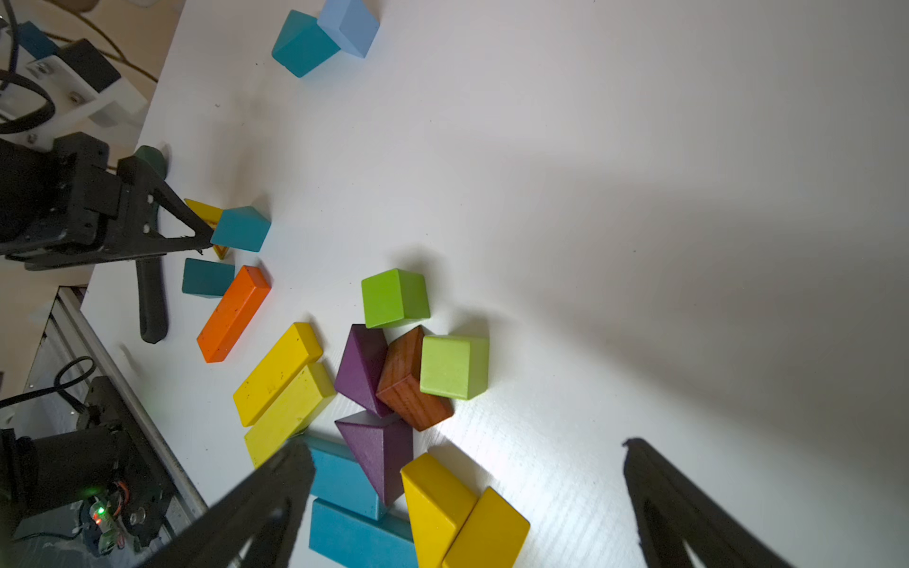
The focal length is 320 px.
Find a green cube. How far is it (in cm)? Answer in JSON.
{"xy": [456, 358], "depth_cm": 17.2}
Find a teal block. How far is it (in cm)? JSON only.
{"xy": [304, 48], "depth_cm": 27.1}
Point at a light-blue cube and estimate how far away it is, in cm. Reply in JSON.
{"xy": [348, 22], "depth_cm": 24.3}
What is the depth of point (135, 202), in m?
0.23
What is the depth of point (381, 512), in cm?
20.3
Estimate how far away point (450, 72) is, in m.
0.23
